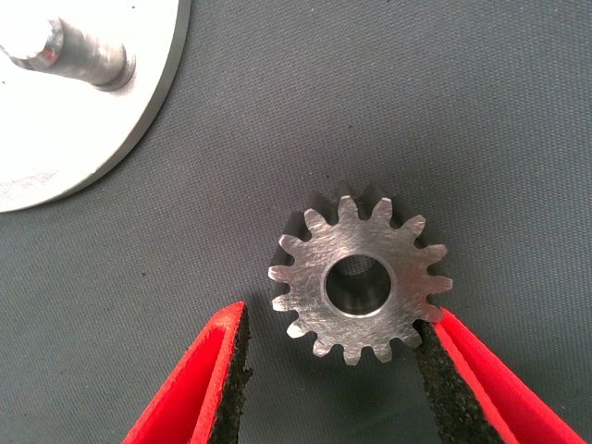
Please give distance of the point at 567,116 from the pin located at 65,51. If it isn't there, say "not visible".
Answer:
11.8 cm
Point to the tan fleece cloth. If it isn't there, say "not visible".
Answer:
not visible
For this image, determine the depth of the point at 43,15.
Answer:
6.6 cm
